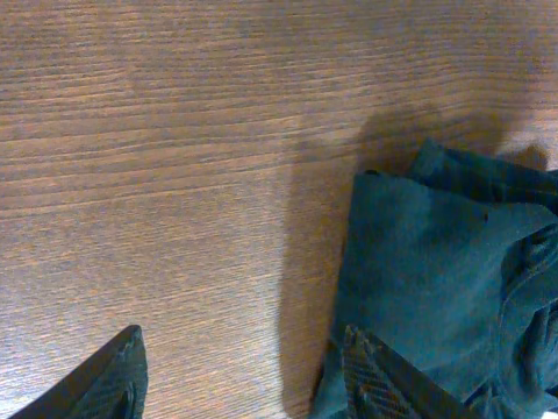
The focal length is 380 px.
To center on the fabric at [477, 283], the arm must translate right.
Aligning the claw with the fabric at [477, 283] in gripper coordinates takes 12 centimeters to the right and 4 centimeters down.
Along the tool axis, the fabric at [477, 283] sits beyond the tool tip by 8 centimeters.
